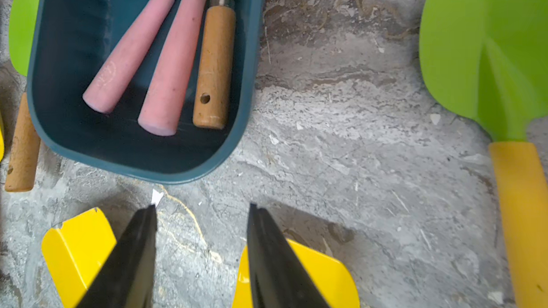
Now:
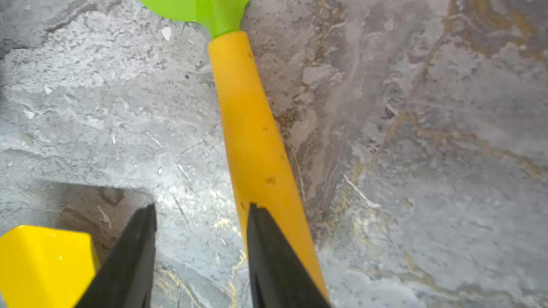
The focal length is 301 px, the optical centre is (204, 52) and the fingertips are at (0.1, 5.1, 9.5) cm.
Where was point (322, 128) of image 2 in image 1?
out of view
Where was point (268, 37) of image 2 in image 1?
[542, 152]
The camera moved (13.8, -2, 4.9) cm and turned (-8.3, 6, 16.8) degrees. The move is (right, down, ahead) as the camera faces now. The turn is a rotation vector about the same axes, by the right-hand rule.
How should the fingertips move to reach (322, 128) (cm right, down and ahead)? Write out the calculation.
Match in image 1: out of view, so can't triangulate
Depth ≈ 12.8 cm
Right of the camera ≈ 5.0 cm
Down from the camera ≈ 3.0 cm
Offset = (right, down, depth) - fingertips = (5.0, 3.0, 12.8) - (0.1, 5.1, 9.5) = (4.9, -2.1, 3.3) cm
Would the fingertips close on that exact spot? no
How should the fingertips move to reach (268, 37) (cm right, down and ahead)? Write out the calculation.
Match in image 1: (542, 152)
Lens distortion: small
With the camera's turn undone = (542, 152) rotated by (8.3, -6, -16.8) degrees = (481, 14)
Disparity in x = 481 - 268 = 213 px
Pixels from centre = 481 - 204 = 277 px
Depth = (focal length * move right - pixels from centre * move ahead) / disparity = (301 * 13.8 - 277 * 4.9) / 213 = (4153.8 - 1357.3) / 213 = 2796.5 / 213 = 13.1 cm
Right of the camera = (x - centre x) * depth / focal length = (268 - 204) * 13.1 / 301 = 2.8 cm
Down from the camera = (y - centre y) * depth / focal length = (37 - 52) * 13.1 / 301 = -0.7 cm
Offset = (right, down, depth) - fingertips = (2.8, -0.7, 13.1) - (0.1, 5.1, 9.5) = (2.7, -5.8, 3.6) cm
Would the fingertips close on that exact spot? no
